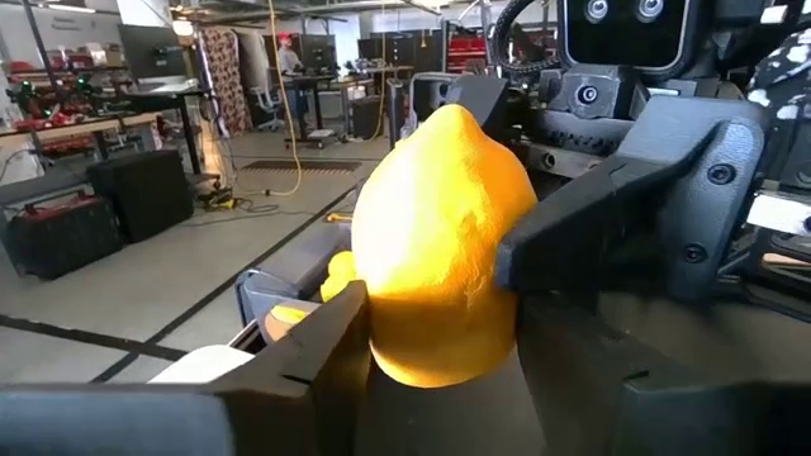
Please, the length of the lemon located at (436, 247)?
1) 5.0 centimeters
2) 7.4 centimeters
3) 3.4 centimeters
2
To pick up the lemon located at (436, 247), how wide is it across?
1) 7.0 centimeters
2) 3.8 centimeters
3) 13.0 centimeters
2
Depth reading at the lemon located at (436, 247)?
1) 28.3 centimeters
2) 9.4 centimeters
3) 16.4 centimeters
2
